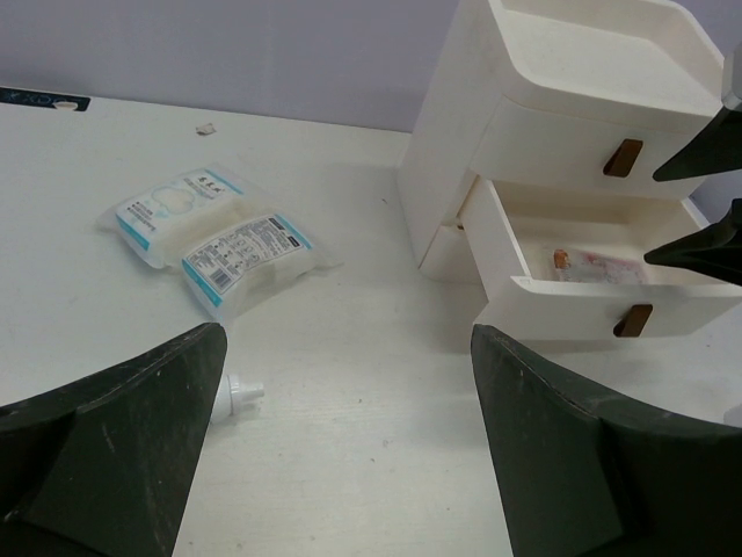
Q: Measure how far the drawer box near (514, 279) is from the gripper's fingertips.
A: 25 centimetres
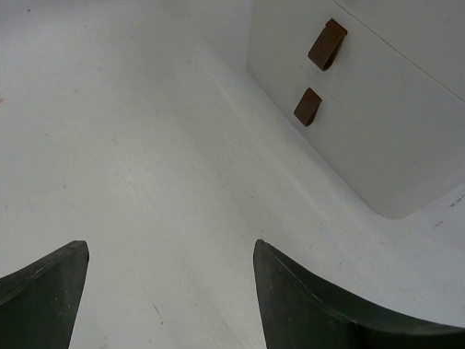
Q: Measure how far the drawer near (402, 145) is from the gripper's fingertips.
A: 24 centimetres
